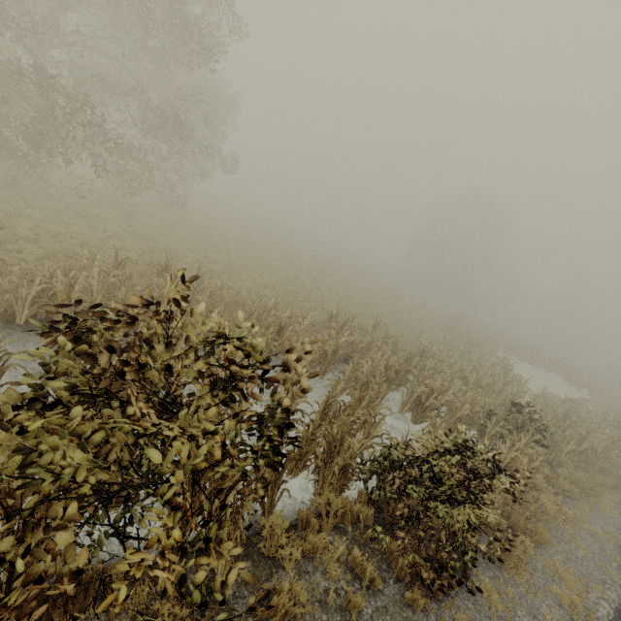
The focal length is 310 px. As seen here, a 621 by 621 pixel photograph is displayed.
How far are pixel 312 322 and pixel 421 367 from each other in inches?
245

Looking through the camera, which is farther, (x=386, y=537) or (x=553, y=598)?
(x=553, y=598)

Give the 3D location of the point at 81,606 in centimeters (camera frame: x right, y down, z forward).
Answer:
(-254, 329, 344)

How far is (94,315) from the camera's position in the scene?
3340 millimetres

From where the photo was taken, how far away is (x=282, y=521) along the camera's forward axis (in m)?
5.20

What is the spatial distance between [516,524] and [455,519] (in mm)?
4655

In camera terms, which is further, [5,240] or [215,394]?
[5,240]

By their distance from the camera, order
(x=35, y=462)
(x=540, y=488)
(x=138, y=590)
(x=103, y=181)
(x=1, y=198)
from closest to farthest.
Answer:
(x=35, y=462), (x=138, y=590), (x=540, y=488), (x=1, y=198), (x=103, y=181)

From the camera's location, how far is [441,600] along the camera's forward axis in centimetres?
523

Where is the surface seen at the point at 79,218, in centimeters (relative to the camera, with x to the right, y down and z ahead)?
(-1055, -418, 1416)

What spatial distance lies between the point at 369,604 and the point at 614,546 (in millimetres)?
9064

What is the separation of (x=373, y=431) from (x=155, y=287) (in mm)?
7915

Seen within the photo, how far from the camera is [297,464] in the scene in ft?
21.2

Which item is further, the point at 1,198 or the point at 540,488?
the point at 1,198

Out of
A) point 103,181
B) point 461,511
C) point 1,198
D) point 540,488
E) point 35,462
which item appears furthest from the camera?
point 103,181

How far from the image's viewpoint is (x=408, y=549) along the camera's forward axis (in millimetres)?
5742

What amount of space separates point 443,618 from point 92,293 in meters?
10.1

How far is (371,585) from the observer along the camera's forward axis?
494 centimetres

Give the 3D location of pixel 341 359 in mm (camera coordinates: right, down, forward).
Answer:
(1314, 2106, 13344)
